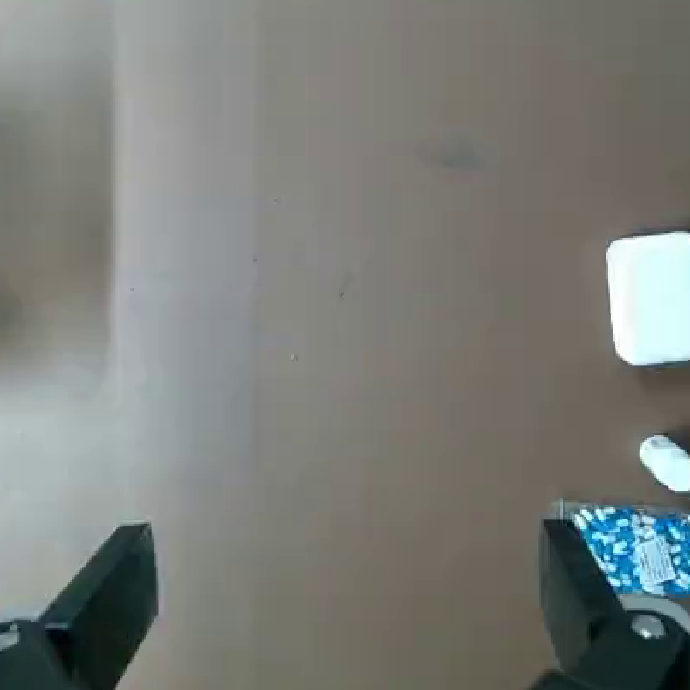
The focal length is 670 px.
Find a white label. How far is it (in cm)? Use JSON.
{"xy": [651, 553], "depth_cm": 59.7}
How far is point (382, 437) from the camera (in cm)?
60.7
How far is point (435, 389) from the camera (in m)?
0.600
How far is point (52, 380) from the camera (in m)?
0.613
